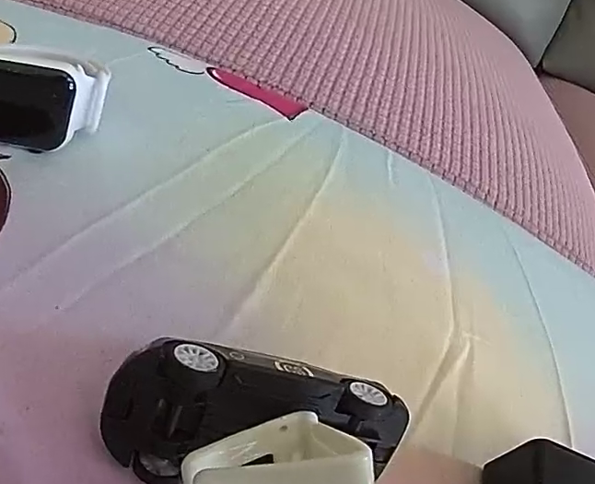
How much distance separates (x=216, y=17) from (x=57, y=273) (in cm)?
23.8

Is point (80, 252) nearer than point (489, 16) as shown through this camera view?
Yes

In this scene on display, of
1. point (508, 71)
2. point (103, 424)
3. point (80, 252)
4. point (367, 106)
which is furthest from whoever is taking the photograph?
point (508, 71)

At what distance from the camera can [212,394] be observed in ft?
0.379

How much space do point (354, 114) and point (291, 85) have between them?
4.0 centimetres

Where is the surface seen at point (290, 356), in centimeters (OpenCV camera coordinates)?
(-0.2, 3.4, 16.6)

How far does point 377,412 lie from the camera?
0.129m

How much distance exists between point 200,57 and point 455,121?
0.170 metres

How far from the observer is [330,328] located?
18.0 cm

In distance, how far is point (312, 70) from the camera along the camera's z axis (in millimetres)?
337

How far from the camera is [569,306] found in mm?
260

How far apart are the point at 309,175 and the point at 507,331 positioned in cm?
10.2

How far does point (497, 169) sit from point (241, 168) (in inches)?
8.12

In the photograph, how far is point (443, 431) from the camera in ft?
0.564

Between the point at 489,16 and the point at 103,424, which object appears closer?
the point at 103,424

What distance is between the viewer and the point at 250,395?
4.69 inches

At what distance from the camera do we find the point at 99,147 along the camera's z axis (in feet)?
0.648

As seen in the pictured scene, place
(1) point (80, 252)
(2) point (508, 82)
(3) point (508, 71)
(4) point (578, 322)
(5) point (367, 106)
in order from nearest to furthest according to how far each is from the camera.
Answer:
(1) point (80, 252) < (4) point (578, 322) < (5) point (367, 106) < (2) point (508, 82) < (3) point (508, 71)

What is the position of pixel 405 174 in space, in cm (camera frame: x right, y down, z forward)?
(5.2, -3.4, 27.2)

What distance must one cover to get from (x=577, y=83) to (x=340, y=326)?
790 millimetres

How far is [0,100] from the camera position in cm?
17.3

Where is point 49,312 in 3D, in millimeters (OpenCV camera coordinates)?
(-67, 17, 142)

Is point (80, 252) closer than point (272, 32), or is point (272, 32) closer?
point (80, 252)
